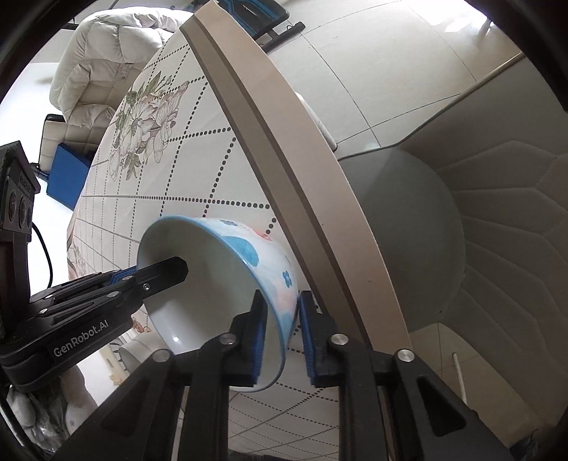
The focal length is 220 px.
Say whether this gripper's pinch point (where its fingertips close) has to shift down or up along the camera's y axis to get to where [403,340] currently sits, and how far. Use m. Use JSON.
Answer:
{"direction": "down", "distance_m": 0.034}

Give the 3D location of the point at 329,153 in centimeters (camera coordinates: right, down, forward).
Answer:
(2.9, -5.3, 12.4)

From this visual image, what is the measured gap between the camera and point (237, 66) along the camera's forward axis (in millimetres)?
132

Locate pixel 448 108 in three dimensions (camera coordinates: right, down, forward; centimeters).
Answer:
(20.4, -16.3, 17.1)

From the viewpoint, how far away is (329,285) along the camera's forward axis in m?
0.144

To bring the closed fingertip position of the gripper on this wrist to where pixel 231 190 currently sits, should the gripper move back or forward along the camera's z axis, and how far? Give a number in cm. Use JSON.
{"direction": "forward", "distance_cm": 3.0}

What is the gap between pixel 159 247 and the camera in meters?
0.131

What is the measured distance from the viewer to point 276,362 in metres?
0.109

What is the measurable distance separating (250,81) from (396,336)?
214mm

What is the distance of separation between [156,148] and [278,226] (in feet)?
0.522

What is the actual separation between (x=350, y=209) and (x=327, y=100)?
33.56 inches

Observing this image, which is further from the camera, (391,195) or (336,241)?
(391,195)

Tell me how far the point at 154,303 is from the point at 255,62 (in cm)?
19.9

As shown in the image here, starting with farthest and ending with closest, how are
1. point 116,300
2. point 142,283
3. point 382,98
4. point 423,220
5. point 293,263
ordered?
point 382,98
point 423,220
point 293,263
point 142,283
point 116,300

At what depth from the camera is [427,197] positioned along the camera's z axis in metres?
0.328

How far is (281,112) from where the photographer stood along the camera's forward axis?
5.10 inches

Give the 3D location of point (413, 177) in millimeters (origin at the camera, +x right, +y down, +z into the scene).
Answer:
(236, -115, 333)

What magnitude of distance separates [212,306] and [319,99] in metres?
0.907

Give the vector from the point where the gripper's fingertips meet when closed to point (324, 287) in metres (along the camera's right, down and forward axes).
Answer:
(0.028, -0.005, 0.017)

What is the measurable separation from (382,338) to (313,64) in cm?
103.6

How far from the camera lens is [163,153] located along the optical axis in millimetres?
184

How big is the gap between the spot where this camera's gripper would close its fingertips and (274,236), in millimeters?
47

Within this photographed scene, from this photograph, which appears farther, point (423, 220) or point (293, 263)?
point (423, 220)

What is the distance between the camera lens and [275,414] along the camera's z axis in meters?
0.210

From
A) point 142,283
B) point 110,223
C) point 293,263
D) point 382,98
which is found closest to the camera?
point 142,283

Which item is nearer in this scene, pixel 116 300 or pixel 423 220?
pixel 116 300

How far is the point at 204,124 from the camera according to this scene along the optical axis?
0.156 metres
